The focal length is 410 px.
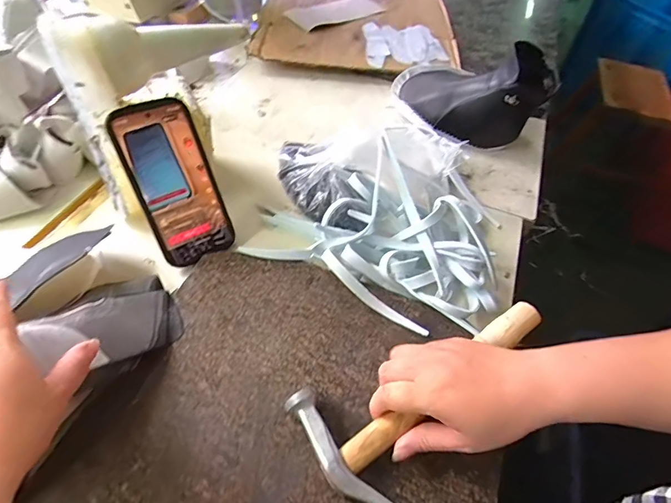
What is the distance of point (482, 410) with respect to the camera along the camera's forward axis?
0.289 metres

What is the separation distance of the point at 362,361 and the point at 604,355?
197mm

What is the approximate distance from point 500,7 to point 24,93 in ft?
2.904

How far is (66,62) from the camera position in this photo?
36.8cm

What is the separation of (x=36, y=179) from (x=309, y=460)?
1.428ft

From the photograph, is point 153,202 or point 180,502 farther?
point 153,202

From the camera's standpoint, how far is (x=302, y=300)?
1.413 feet

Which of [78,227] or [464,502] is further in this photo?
[78,227]

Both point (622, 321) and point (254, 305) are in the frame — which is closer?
point (254, 305)

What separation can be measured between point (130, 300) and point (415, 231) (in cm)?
30.8

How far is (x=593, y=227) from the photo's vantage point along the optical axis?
1.371 m

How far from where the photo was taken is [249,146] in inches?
24.18

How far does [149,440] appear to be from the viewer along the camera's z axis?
0.339 m

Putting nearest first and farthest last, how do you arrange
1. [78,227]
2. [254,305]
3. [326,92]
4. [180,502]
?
[180,502] → [254,305] → [78,227] → [326,92]

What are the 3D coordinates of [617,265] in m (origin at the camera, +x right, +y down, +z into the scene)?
(0.867, 0.041, 1.261)

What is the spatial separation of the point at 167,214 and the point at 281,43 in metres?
0.477

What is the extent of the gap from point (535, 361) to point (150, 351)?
1.071 ft

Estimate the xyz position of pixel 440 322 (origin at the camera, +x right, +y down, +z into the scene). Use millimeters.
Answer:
(109, 73, 425)

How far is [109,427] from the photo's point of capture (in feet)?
1.116

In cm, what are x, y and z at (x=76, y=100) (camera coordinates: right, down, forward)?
(-24.3, -14.2, 38.5)

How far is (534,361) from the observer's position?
0.304 metres

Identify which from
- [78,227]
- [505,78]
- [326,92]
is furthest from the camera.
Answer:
[326,92]

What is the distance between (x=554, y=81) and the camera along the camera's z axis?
569 millimetres
